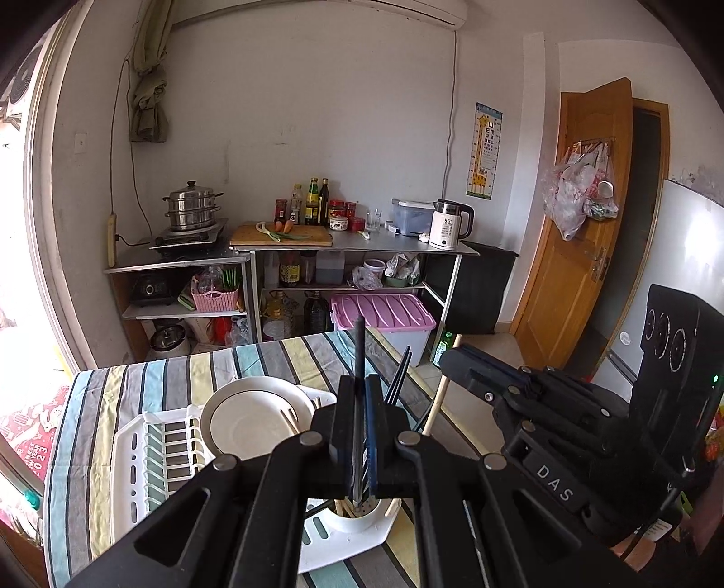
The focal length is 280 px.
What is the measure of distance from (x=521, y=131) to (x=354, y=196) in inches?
54.41

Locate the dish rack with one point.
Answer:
(136, 452)

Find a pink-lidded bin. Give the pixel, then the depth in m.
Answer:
[385,312], 1.510 m

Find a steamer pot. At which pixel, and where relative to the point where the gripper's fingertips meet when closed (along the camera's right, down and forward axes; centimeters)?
(192,210), offset (-73.9, -48.5, 90.2)

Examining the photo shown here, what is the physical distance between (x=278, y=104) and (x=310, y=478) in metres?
1.627

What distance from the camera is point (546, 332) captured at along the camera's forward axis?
1.503 m

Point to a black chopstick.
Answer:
[360,358]

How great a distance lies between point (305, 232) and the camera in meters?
1.261

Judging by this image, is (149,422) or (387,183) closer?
(149,422)

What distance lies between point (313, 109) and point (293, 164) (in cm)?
33.8

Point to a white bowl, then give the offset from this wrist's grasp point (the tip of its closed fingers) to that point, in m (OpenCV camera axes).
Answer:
(254,419), offset (-0.140, 0.111, 0.208)

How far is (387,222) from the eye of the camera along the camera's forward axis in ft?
5.232

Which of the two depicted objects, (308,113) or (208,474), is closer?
(208,474)

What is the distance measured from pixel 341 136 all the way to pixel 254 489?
1.608 meters

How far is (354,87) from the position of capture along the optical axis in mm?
1181

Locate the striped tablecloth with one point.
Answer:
(91, 407)

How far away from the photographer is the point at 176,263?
0.955 metres

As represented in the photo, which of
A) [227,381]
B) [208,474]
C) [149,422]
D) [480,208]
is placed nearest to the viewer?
[208,474]

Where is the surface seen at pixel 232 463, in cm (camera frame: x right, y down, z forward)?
(-3.5, 4.3, 6.4)

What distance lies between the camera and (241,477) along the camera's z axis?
0.063 meters

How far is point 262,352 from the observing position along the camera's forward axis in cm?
54.4

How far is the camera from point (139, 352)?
1164 mm

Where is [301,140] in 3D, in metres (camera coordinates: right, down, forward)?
(-0.303, -0.918, 1.280)
